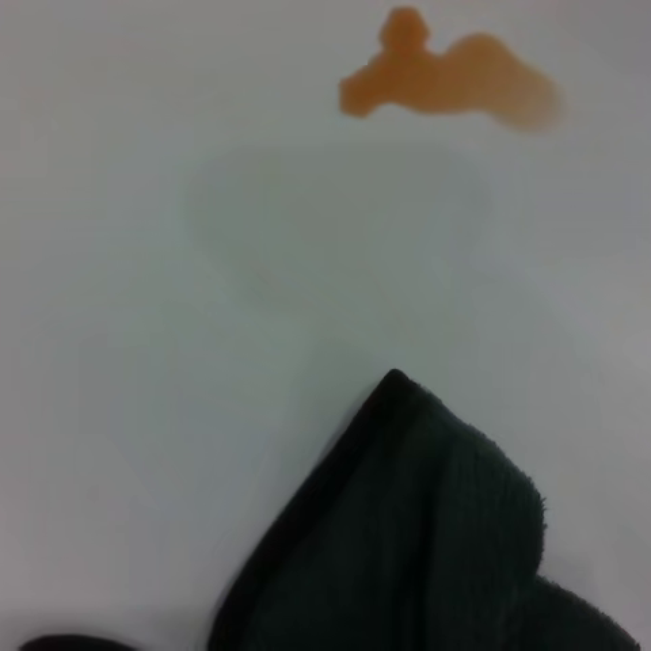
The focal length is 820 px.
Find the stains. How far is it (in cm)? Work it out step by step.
Pixel: (444, 83)
Edge pixels: (370, 61), (545, 75)
Size in pixels = sqrt((545 - 370)**2 + (75 - 61)**2) = 176 px
Real size ~ 6.8 cm
Distance from the camera = focal length * real size / size in pixels = 820 * 6.8 / 176 = 31.7 cm
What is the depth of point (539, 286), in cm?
27.1
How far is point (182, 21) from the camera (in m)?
0.310
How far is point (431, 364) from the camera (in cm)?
25.3
